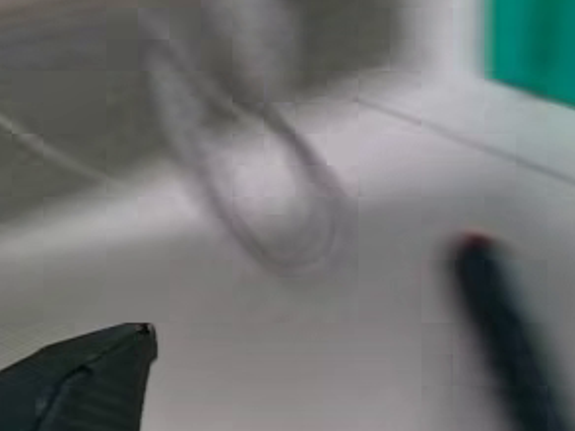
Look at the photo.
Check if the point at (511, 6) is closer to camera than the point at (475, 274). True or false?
False.
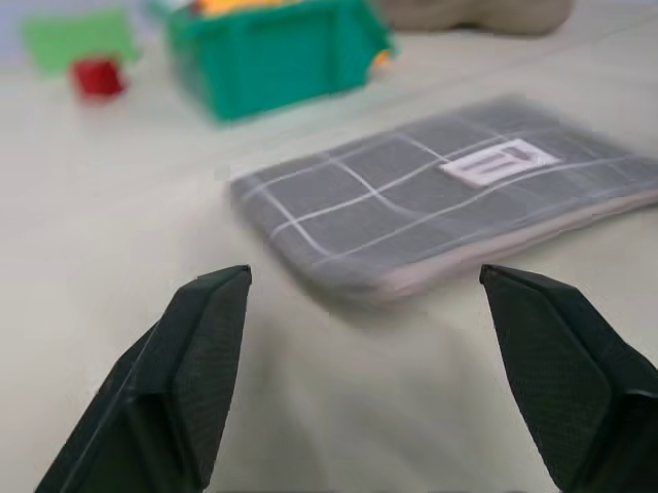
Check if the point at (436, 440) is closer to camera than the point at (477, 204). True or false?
True.
